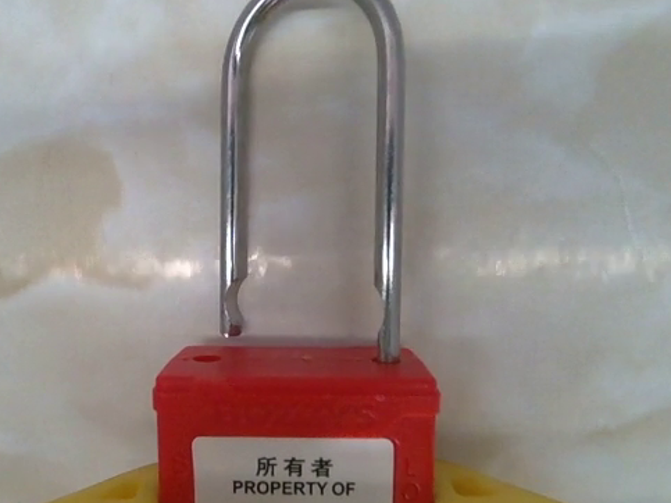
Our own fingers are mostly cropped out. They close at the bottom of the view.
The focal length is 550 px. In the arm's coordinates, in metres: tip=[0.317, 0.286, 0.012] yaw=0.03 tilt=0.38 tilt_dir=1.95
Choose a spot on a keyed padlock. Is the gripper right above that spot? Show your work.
Keyed padlock: at (296, 449)
Spot straight below the gripper: (283, 494)
Error right in the picture ≈ 0.004 m
Error up in the picture ≈ 0.016 m
Picture right, in the arm's axes = (cos(yaw), sin(yaw)) = (cos(0.03), sin(0.03)) = (1.000, 0.030)
Picture up, in the arm's axes = (-sin(yaw), cos(yaw)) = (-0.030, 1.000)
Move = error right * picture right + error up * picture up = 0.004 * (1.000, 0.030) + 0.016 * (-0.030, 1.000) = (0.004, 0.016) m
Goal = tip + move = (0.317, 0.286) + (0.004, 0.016) = (0.321, 0.302) m
Distance to move = sqrt(0.004^2 + 0.016^2) = 0.016 m
Lined up (within 0.02 m)? 0.016 < 0.02, so yes
